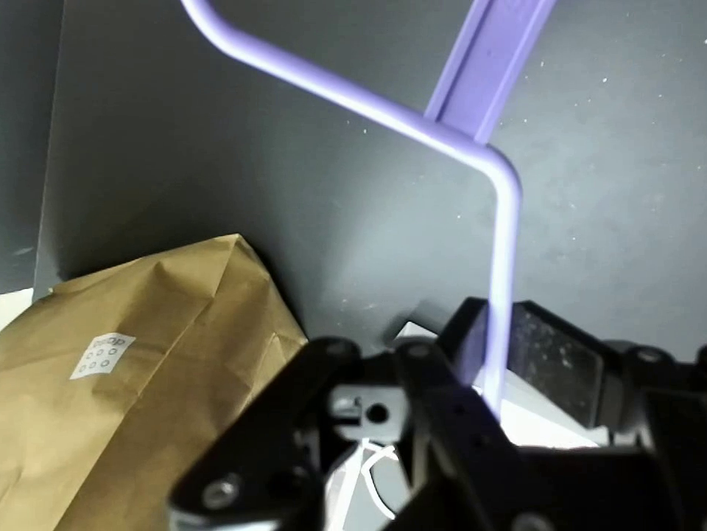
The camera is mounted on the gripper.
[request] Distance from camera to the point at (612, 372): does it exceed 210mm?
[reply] no
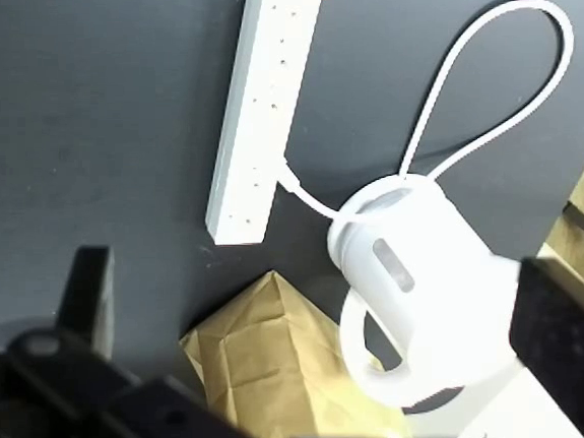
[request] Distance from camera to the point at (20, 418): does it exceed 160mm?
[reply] no
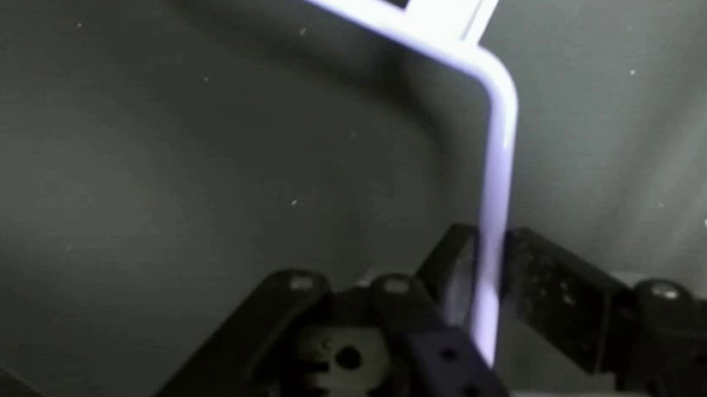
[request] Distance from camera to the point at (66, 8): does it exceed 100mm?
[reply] yes
